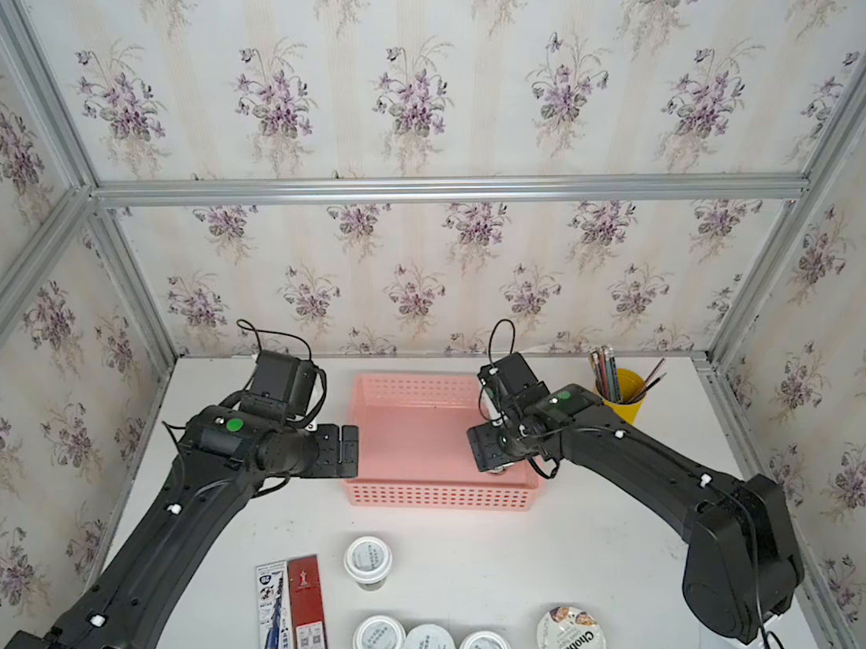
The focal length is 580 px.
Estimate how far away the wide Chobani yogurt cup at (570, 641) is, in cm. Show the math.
Real size ~ 10.3 cm
Opposite edges: (534, 641), (607, 641)
Apparent size = 607 - 534 = 73 px
Distance = focal length * real size / apparent size = 580 * 10.3 / 73 = 81.8 cm
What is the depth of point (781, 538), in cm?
51.3
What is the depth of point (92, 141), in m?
0.91
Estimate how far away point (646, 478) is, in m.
0.56
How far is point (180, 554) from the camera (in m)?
0.46
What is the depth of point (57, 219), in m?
0.87
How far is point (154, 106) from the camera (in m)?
0.88
